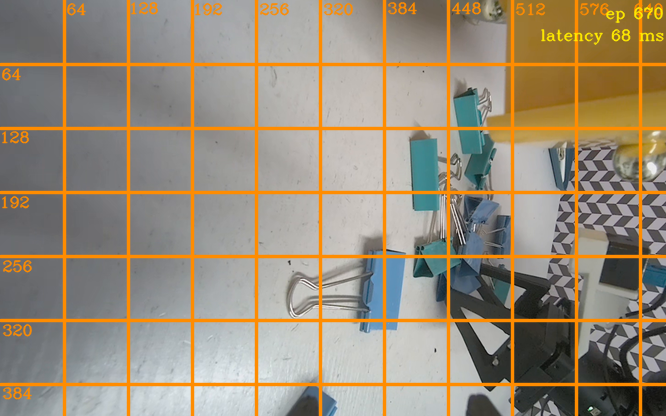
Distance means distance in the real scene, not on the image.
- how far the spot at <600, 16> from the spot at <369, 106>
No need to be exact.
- The spot at <369, 106> lies at a distance from the spot at <600, 16> of about 0.13 m.
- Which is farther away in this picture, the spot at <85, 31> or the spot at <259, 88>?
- In this photo, of the spot at <85, 31> and the spot at <259, 88>, the more distant one is the spot at <259, 88>.
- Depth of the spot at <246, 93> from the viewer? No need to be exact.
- The estimated depth of the spot at <246, 93> from the camera is 0.15 m.
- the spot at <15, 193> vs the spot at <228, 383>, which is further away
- Between the spot at <15, 193> and the spot at <228, 383>, the greater distance from the camera belongs to the spot at <228, 383>.
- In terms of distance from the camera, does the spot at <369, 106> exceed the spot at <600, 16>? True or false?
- True.
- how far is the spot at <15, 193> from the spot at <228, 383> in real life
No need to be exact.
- The spot at <228, 383> and the spot at <15, 193> sit about 0.10 m from each other.
